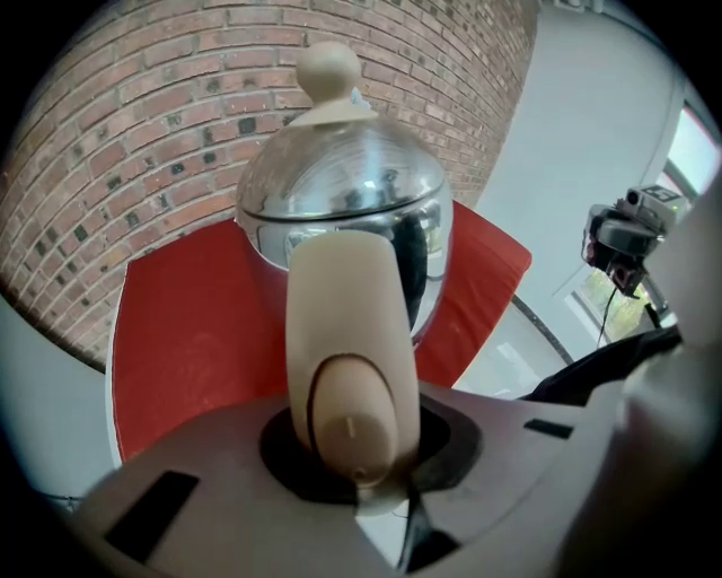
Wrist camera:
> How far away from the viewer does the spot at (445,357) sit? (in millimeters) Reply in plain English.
The spot at (445,357) has a depth from the camera of 232 mm.
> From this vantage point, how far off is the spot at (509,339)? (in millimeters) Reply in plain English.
The depth of the spot at (509,339) is 1136 mm.
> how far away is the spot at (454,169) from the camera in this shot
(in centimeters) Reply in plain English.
The estimated depth of the spot at (454,169) from the camera is 82 cm.
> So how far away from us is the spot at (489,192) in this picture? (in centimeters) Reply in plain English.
The camera is separated from the spot at (489,192) by 117 cm.
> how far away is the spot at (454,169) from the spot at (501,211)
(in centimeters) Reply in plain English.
The distance separating the spot at (501,211) and the spot at (454,169) is roughly 75 cm.
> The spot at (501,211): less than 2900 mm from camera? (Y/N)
Y.
